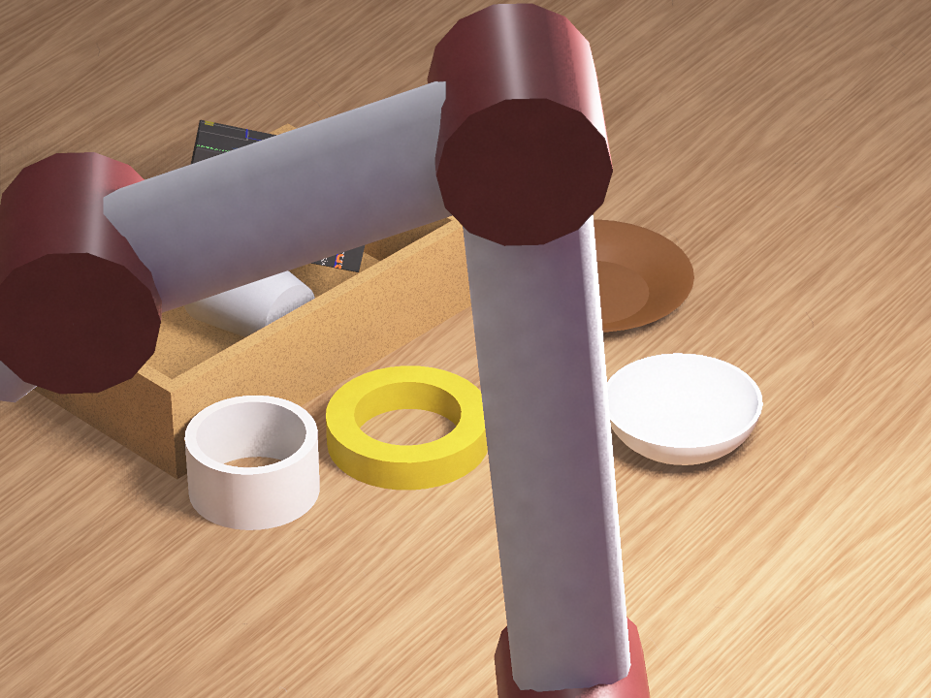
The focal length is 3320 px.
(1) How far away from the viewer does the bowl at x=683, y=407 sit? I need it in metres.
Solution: Roughly 2.38 metres
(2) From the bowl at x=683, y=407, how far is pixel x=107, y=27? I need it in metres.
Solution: Roughly 0.73 metres
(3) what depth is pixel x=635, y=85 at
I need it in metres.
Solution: Roughly 2.76 metres
